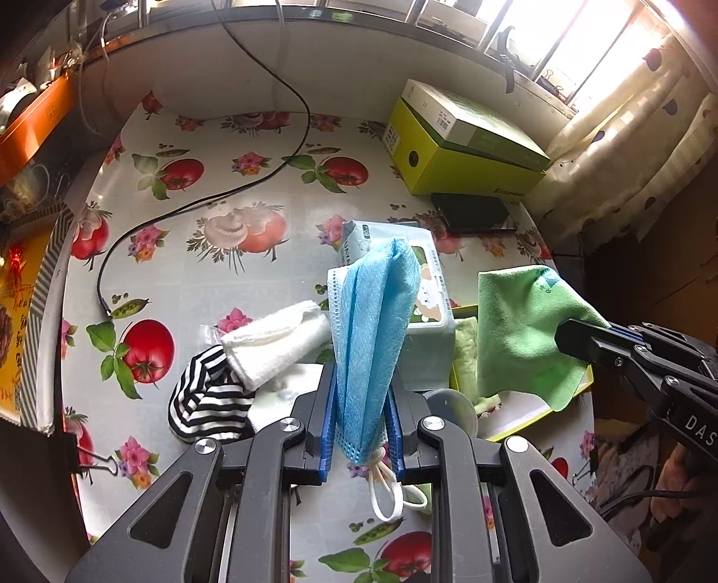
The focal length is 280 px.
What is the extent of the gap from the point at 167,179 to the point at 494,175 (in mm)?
505

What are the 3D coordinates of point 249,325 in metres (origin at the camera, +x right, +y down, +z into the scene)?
(-0.087, 0.020, 0.212)

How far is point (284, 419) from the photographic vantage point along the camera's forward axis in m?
0.082

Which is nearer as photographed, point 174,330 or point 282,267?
point 174,330

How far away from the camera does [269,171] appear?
13.58 inches

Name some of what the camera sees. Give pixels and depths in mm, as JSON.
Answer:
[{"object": "blue mask", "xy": [372, 332], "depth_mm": 91}, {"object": "socks", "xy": [269, 345], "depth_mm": 215}]

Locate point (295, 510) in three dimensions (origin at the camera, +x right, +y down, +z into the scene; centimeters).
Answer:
(-5.9, 19.8, 20.1)

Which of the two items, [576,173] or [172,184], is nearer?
[172,184]

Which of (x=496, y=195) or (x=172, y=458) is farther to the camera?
(x=496, y=195)

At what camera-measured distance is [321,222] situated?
329 mm

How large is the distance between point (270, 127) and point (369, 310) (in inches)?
17.48

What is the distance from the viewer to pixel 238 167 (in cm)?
33.6

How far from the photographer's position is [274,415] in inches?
7.97

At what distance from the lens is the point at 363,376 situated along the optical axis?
0.297 feet

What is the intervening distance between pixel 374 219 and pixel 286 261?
0.132 m

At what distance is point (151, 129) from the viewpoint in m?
0.282

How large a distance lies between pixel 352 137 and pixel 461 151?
0.199 m

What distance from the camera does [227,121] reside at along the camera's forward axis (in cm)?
36.7
